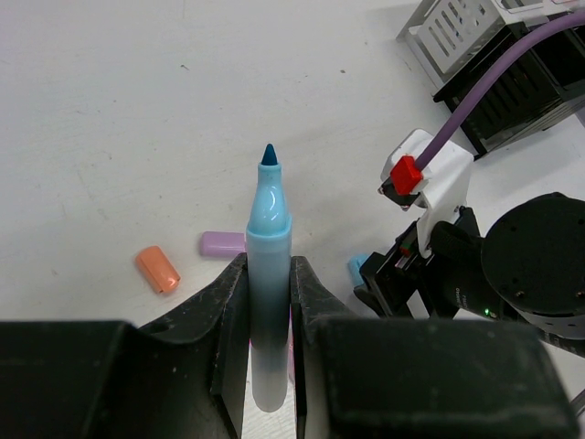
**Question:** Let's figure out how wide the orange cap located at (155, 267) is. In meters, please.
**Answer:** 0.024 meters or so.

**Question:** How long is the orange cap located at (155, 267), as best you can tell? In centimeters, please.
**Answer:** Looks like 4.5 centimeters.

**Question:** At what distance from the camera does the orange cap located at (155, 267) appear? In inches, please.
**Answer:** That's 12.4 inches.

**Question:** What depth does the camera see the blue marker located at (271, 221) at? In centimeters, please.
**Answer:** 11.1 centimeters.

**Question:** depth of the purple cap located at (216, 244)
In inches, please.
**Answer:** 13.3 inches, roughly.

